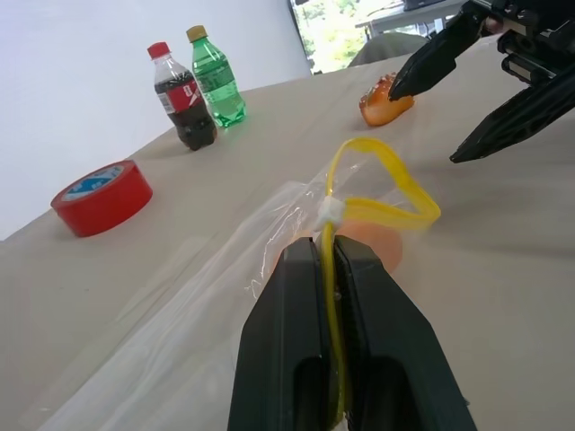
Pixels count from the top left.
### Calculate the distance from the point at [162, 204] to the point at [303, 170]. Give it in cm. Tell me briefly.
The straight-line distance between the point at [162, 204] and the point at [303, 170] is 18.2 cm.

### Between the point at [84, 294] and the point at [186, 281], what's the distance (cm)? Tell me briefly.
Between the point at [84, 294] and the point at [186, 281], the distance is 11.1 cm.

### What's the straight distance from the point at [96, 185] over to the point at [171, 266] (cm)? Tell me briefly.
Measured in 3D, the distance from the point at [96, 185] to the point at [171, 266] is 21.3 cm.

